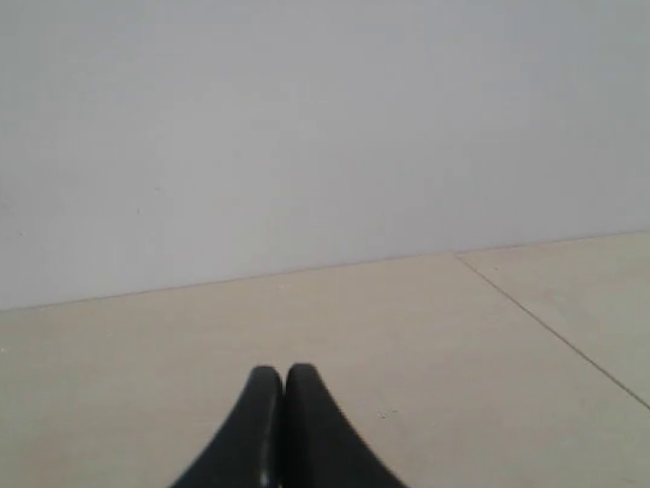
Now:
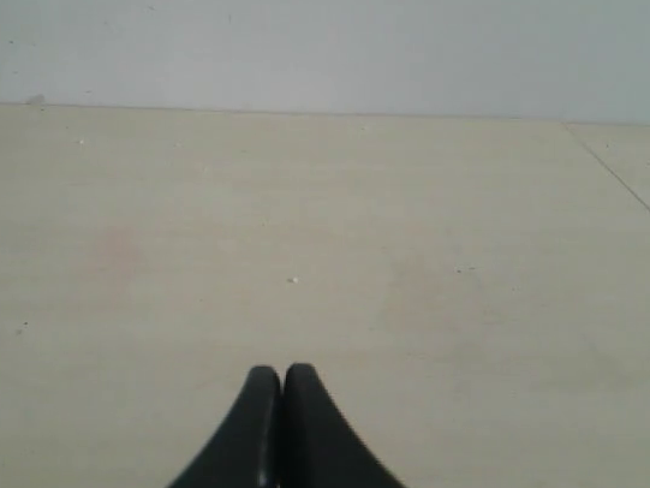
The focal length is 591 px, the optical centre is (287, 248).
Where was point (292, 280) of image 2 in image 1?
hidden
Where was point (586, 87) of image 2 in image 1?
[468, 219]
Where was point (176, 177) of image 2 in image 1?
[102, 368]
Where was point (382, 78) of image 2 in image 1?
[289, 239]
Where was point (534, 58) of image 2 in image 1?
[416, 202]
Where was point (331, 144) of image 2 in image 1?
[251, 307]
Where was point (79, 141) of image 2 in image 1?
[2, 348]
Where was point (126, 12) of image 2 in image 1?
[40, 220]
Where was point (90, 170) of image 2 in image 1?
[14, 377]
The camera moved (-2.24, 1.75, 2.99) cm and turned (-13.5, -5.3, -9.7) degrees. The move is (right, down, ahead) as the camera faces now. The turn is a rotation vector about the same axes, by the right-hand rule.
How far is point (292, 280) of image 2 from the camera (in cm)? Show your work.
Same point in image 1: hidden, so can't triangulate
Depth ≈ 43.0 cm
